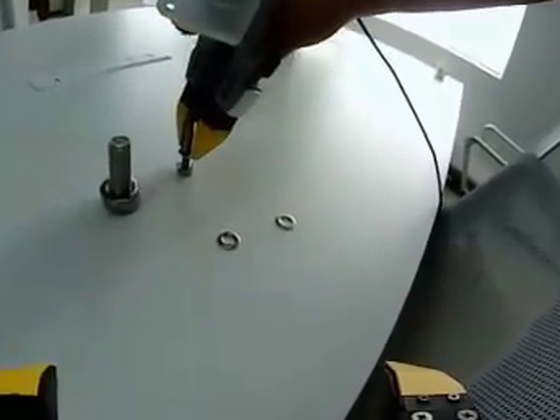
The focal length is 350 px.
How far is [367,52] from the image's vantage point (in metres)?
1.341

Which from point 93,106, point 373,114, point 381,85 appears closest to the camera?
point 93,106

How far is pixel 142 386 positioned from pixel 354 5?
31.7 centimetres

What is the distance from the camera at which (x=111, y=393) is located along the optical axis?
16.3cm

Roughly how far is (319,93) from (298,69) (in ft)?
0.520

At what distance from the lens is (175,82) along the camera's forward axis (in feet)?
1.775

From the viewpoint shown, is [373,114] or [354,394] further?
[373,114]

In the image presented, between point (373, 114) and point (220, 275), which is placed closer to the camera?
point (220, 275)

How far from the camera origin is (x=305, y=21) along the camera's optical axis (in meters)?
0.249

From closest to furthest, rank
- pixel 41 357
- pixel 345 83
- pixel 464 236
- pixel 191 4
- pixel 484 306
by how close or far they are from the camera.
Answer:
pixel 41 357
pixel 191 4
pixel 484 306
pixel 464 236
pixel 345 83

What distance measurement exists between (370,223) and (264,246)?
136 mm

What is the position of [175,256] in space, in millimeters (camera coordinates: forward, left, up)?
(259, 82, -37)

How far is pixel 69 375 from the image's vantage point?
160mm

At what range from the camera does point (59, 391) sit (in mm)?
150

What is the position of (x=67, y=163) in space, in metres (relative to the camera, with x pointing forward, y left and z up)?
(0.306, 0.217, 0.051)

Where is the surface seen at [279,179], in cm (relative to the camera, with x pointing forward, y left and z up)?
(38.4, 0.0, 3.3)

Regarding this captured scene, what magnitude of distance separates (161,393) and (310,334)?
0.373ft

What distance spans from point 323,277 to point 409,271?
105mm

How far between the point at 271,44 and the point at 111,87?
1.130 ft

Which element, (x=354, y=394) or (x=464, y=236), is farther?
(x=464, y=236)

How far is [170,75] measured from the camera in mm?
561

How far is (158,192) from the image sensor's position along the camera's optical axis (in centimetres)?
31.0

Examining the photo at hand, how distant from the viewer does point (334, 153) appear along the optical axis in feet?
1.554
